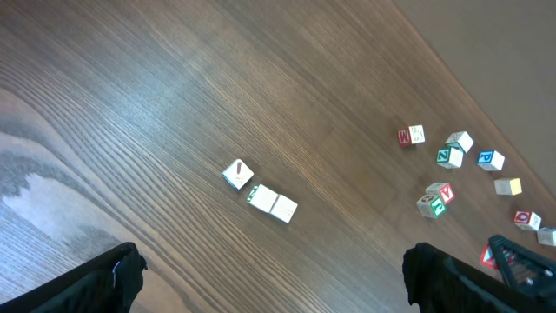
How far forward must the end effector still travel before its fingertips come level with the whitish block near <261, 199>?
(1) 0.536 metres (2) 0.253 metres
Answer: 2
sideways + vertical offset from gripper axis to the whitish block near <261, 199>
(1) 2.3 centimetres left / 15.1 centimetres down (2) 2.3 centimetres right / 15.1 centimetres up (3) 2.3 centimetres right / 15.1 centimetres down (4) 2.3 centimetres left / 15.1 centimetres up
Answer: 1
